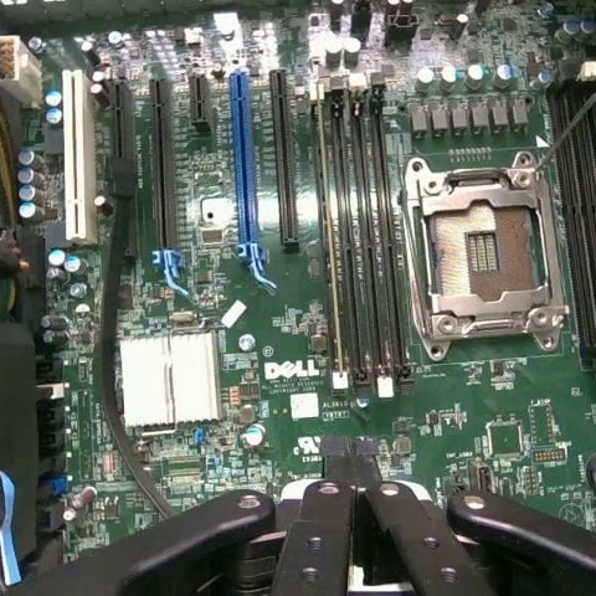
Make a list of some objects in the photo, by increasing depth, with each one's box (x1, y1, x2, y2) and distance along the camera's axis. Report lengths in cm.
black cable: [98, 195, 176, 518], 22.9 cm
blue plastic clip: [153, 250, 190, 297], 23.1 cm
silver heatsink: [120, 333, 220, 427], 23.1 cm
black memory slot: [330, 89, 370, 386], 23.3 cm
black memory slot: [370, 86, 412, 389], 23.5 cm
blue expansion slot: [230, 71, 277, 289], 23.6 cm
white expansion slot: [62, 70, 98, 245], 23.9 cm
black memory slot: [150, 79, 179, 250], 23.9 cm
black memory slot: [112, 81, 139, 261], 24.6 cm
black memory slot: [312, 104, 340, 371], 24.8 cm
black memory slot: [269, 70, 299, 252], 24.9 cm
black memory slot: [351, 96, 391, 375], 24.9 cm

